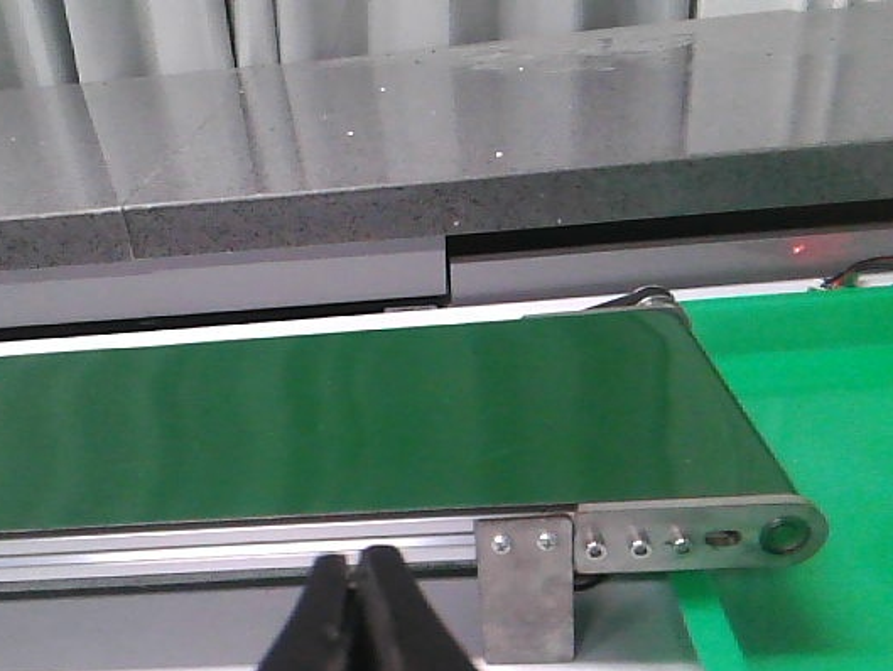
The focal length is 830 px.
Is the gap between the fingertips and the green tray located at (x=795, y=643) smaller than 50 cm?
yep
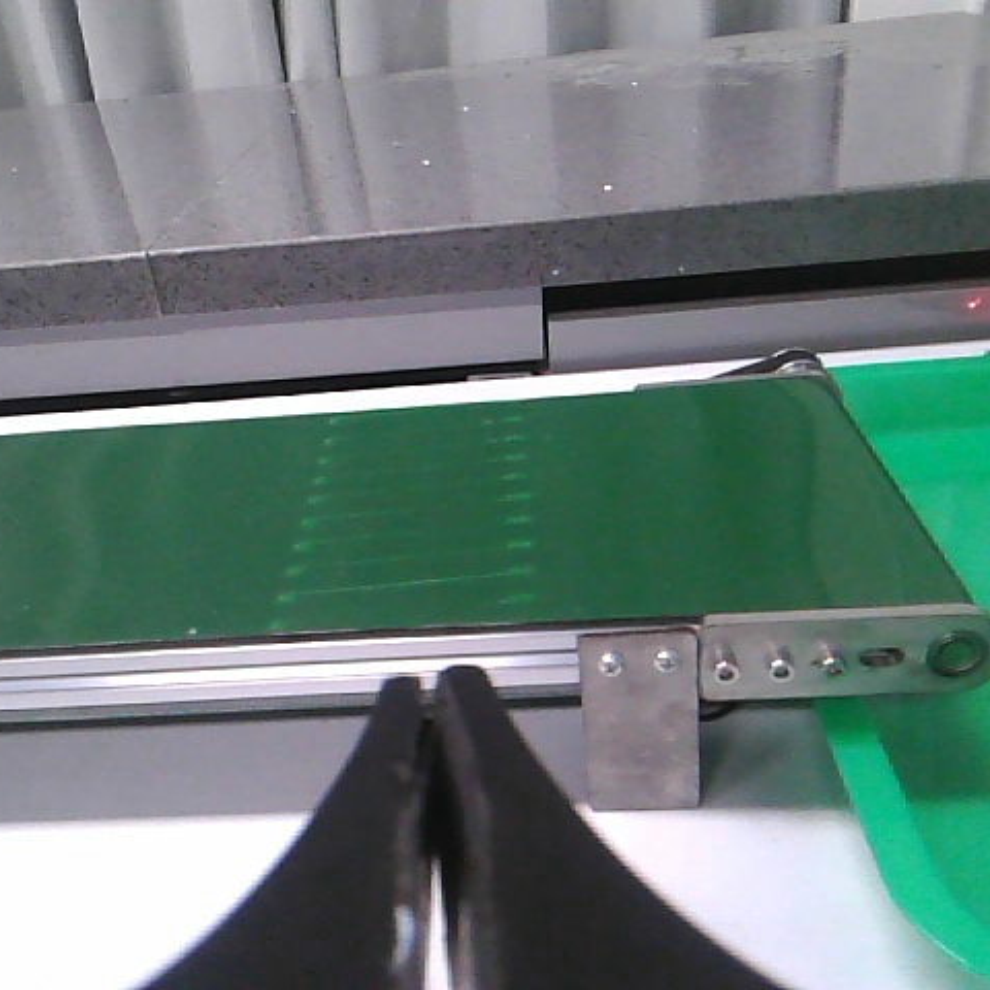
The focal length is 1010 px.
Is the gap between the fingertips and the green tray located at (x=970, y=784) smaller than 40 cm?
yep
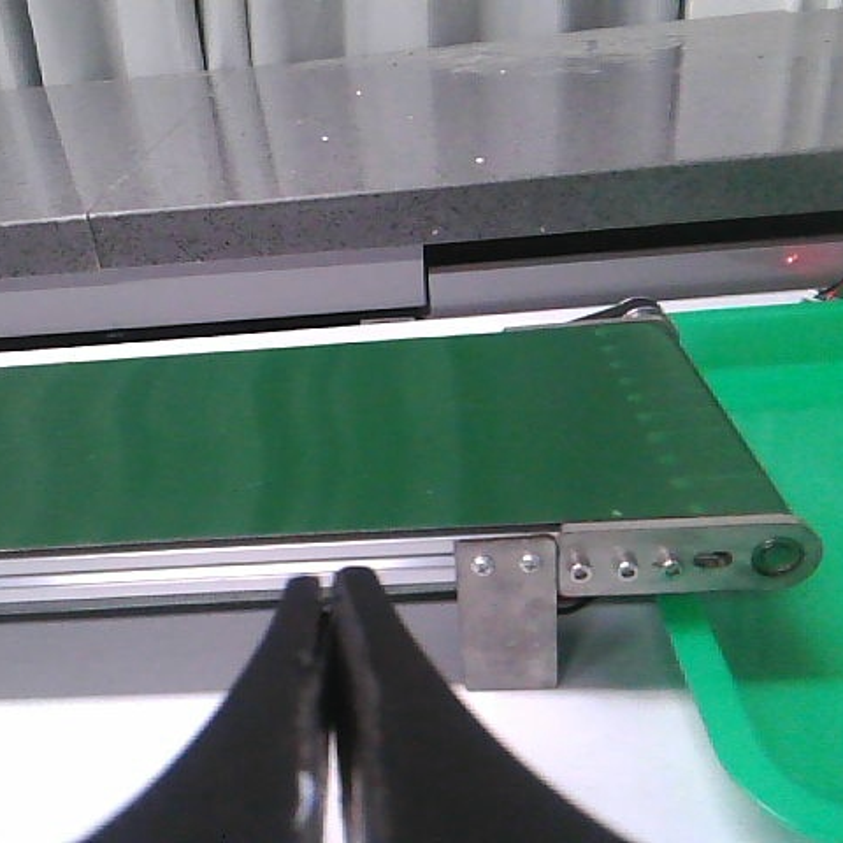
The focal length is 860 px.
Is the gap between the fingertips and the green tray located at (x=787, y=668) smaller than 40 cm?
yep
